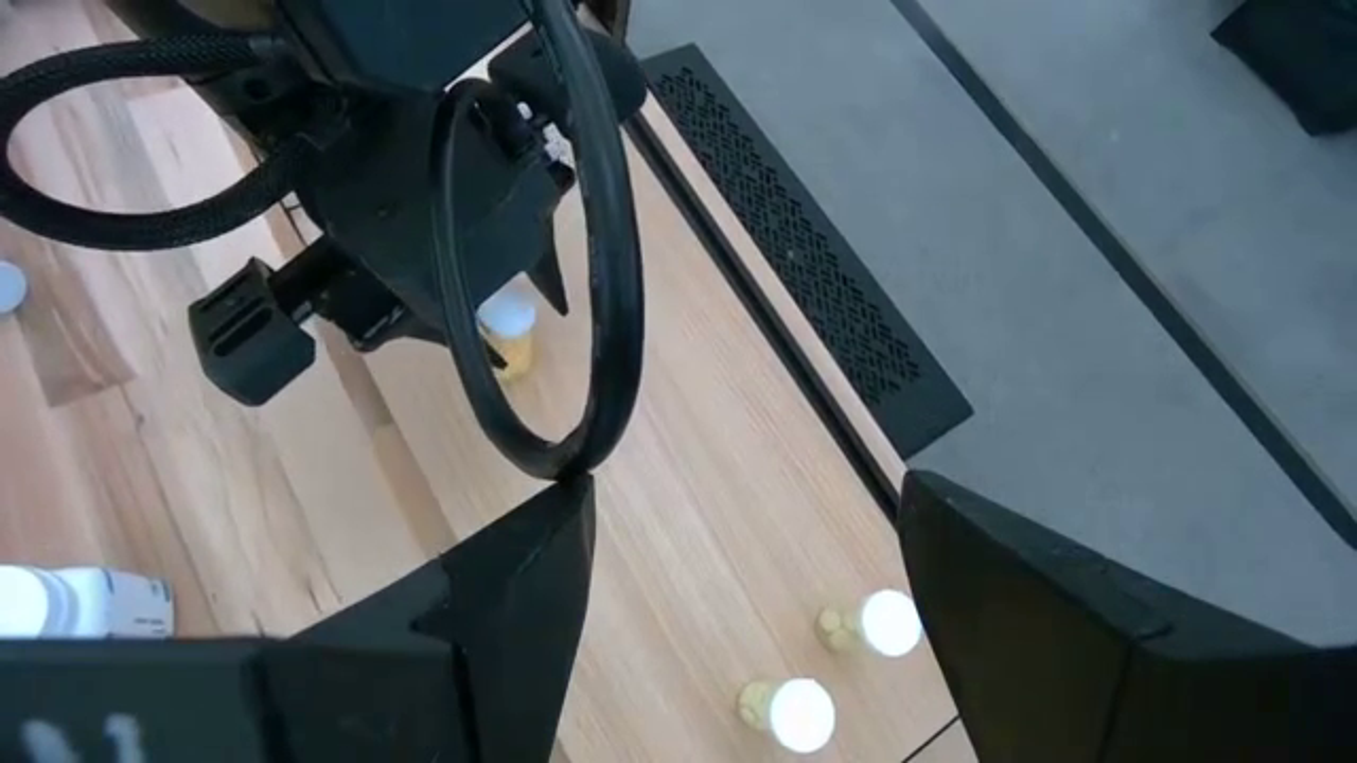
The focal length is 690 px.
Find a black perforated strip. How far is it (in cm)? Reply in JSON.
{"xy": [806, 234], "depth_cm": 83.5}
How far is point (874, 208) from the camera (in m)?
1.620
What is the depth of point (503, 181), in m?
0.196
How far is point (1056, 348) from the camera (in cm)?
156.0
